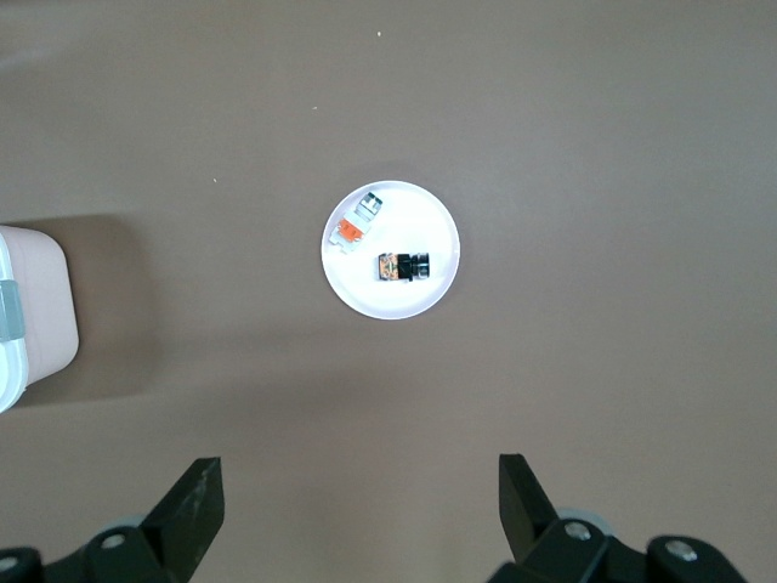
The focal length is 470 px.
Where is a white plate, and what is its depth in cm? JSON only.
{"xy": [414, 224], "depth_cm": 63.4}
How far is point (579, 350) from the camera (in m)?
0.651
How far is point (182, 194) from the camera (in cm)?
63.6
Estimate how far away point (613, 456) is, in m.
0.665
